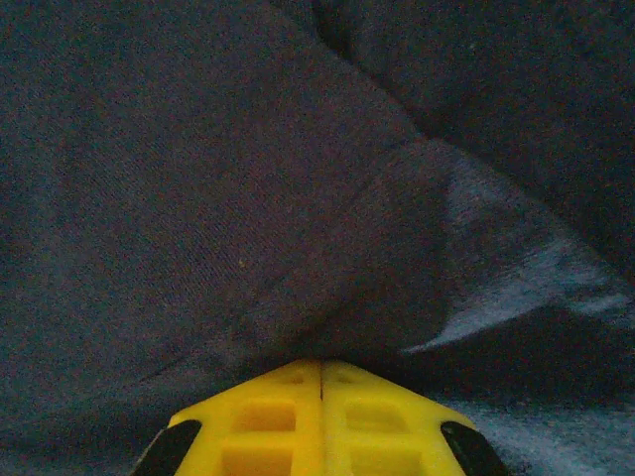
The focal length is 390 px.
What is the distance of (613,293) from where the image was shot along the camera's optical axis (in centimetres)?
7.5

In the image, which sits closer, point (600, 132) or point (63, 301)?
point (600, 132)

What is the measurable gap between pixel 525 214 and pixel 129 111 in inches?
3.46

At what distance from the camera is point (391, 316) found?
8.4 centimetres

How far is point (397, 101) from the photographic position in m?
0.080

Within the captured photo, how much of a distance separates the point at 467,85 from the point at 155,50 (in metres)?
0.067

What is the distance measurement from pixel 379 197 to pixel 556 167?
0.119 feet

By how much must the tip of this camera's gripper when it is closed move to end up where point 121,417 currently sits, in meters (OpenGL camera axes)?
(-0.050, -0.012, -0.004)

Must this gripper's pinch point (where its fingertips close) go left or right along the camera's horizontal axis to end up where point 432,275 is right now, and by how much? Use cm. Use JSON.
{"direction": "right", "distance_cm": 2.3}

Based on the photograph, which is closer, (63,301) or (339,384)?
(339,384)

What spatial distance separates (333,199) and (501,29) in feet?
0.152

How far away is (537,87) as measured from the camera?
0.250 feet

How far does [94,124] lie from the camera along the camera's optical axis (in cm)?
9.0

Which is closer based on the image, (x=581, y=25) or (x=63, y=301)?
(x=581, y=25)

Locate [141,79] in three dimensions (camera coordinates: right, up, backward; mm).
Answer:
(-39, 36, -87)

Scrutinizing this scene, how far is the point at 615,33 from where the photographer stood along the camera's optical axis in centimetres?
7.2

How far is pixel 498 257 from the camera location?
0.256ft

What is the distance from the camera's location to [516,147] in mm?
79

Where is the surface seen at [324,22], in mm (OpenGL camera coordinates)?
(2, 44, -79)

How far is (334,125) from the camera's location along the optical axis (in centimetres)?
8.1

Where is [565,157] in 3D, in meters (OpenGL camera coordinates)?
(0.050, 0.016, -0.078)

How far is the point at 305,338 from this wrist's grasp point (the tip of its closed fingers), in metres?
0.013

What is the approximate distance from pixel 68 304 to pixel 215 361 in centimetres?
4.2

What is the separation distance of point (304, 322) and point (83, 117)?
0.230 ft
